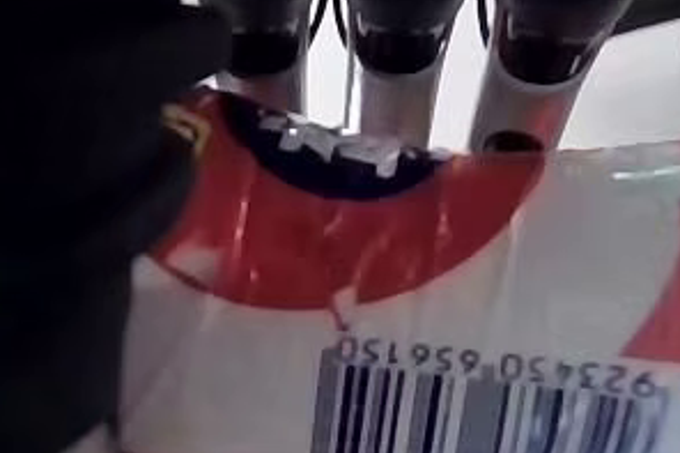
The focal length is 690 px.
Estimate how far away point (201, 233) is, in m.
0.092
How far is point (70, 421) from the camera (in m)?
0.075
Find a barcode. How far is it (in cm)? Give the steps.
Position in the image: (591, 442)
Opposite edges: (315, 408), (657, 452)
Size in the image = sqrt((657 - 315)**2 + (452 - 408)**2) = 345 px
Actual size ~ 4.4 cm
Depth = focal length * actual size / size in the image = 690 * 4.4 / 345 = 8.8 cm
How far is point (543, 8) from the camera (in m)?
0.095
